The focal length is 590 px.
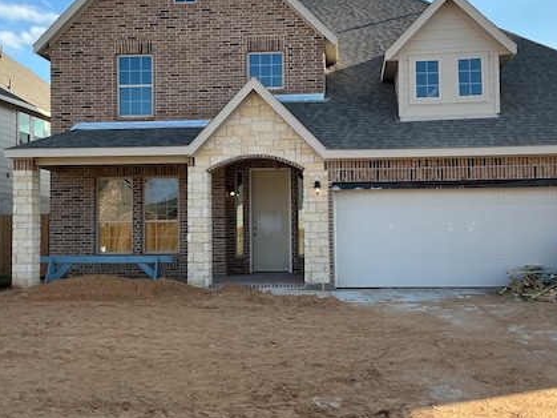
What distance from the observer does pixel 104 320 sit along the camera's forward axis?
9676mm

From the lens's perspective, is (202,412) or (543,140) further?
(543,140)

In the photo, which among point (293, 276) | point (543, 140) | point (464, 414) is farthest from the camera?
point (293, 276)

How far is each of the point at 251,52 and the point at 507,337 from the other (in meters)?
9.22

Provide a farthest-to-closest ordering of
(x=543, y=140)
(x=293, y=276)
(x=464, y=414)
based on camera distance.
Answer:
1. (x=293, y=276)
2. (x=543, y=140)
3. (x=464, y=414)

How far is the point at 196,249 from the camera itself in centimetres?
1264

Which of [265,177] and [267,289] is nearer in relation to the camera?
[267,289]

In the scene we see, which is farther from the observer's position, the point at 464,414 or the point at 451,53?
the point at 451,53

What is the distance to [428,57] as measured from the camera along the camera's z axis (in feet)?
43.1

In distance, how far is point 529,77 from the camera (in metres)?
14.2

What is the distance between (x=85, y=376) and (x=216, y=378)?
4.71ft

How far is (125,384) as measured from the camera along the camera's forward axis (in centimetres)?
616

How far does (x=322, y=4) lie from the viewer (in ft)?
59.2

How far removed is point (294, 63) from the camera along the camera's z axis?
14.2 m

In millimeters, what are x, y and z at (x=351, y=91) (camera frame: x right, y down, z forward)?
(1819, -2928, 14443)

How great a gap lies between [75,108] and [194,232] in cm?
477

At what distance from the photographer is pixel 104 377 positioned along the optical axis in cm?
642

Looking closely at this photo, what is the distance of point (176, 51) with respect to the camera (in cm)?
1434

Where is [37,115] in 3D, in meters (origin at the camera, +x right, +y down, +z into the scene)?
(-8.05, -3.15, 19.76)

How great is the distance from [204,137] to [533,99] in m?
7.63

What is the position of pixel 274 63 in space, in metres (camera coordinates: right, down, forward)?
(-0.10, -3.60, 14.37)

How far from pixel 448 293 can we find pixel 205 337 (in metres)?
5.78

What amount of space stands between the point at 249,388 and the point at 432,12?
9.90 m
